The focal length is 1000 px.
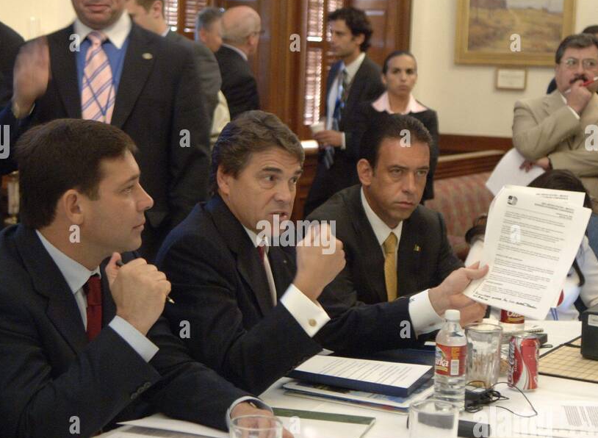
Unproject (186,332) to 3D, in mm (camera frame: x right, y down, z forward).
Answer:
(-275, 277, 2426)

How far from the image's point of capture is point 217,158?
2.72 metres

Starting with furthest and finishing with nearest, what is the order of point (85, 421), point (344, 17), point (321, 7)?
1. point (321, 7)
2. point (344, 17)
3. point (85, 421)

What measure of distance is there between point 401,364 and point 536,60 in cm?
694

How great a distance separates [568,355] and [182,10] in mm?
4570

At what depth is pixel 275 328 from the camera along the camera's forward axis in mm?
2242

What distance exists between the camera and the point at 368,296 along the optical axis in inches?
124

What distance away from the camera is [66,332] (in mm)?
2023

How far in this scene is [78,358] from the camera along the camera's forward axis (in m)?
1.89

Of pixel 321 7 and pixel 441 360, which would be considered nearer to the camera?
pixel 441 360

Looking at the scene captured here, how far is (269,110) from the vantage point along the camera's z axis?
7.34m

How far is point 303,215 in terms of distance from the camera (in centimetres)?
708

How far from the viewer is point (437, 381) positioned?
236 cm

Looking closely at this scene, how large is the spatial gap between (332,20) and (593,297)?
3.07 meters

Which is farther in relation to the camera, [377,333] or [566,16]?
[566,16]

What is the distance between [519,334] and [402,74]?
12.6 ft

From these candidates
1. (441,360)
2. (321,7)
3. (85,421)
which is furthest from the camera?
(321,7)

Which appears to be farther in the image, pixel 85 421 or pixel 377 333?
pixel 377 333

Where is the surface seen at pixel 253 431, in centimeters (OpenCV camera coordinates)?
(-8, 35, 165)

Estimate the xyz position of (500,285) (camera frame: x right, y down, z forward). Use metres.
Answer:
(0.49, 0.16, 2.43)

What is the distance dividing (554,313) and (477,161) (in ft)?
14.6

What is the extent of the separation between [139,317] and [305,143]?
17.2 feet

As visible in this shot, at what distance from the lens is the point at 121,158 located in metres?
2.18
